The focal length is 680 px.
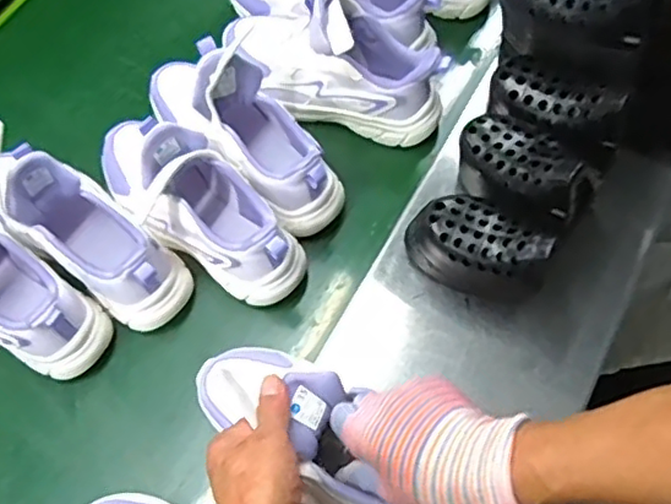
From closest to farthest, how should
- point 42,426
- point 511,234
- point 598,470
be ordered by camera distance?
point 598,470, point 511,234, point 42,426

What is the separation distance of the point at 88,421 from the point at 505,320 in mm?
411

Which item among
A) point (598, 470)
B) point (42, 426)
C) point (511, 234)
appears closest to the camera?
point (598, 470)

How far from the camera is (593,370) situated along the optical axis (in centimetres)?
63.9

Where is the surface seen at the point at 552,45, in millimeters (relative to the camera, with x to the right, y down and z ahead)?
(209, -198, 657)

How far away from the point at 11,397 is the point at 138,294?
6.40 inches

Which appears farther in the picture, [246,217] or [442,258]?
[246,217]

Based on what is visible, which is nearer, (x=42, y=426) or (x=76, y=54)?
(x=42, y=426)

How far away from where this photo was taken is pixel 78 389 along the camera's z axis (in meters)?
0.659

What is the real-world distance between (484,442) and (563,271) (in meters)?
0.291

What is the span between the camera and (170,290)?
2.175ft

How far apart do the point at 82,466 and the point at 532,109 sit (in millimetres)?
540

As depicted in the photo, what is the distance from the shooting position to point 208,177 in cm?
72.8

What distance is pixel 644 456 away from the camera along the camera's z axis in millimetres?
368

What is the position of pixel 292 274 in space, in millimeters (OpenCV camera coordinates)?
(-42, 22, 667)

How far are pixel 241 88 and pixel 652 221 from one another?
44.2 centimetres

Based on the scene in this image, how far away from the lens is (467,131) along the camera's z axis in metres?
0.635

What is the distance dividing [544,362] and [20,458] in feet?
1.634

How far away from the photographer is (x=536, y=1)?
0.623 metres

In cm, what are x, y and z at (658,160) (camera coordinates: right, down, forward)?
(35.7, -10.2, 75.1)

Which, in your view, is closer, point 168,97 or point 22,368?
point 22,368

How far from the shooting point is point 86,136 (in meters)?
0.767

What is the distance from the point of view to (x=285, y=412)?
48.9cm
